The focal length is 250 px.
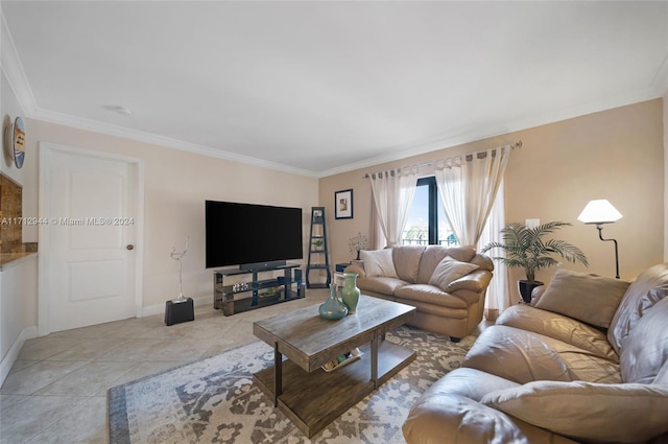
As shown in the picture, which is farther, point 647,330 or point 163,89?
point 163,89

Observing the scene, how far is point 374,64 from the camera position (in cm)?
195

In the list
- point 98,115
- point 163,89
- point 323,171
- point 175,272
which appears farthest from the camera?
point 323,171

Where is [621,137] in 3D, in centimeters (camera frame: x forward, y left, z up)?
(249, -289, 85)

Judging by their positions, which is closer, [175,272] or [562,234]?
[562,234]

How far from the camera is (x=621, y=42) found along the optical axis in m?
1.77

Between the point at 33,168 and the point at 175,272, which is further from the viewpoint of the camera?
the point at 175,272

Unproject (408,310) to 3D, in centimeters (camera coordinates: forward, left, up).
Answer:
(216, -65, -77)

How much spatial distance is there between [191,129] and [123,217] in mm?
1459

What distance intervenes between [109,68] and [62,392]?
8.09 ft

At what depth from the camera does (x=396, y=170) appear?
4.17 m

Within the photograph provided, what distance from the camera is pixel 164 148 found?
3484 millimetres

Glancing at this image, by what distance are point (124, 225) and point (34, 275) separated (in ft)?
3.01

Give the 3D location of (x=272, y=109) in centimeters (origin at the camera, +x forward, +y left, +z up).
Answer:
(265, 65, 121)

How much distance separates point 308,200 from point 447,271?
129 inches

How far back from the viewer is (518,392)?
78cm

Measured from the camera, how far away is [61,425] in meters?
1.48

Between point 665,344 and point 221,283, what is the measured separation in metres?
3.99

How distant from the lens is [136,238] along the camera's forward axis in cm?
328

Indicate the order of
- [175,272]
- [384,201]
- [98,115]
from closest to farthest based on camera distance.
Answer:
[98,115] → [175,272] → [384,201]

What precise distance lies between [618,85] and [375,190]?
9.65 feet

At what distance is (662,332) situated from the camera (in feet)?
3.48

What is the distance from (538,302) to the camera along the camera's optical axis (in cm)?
204
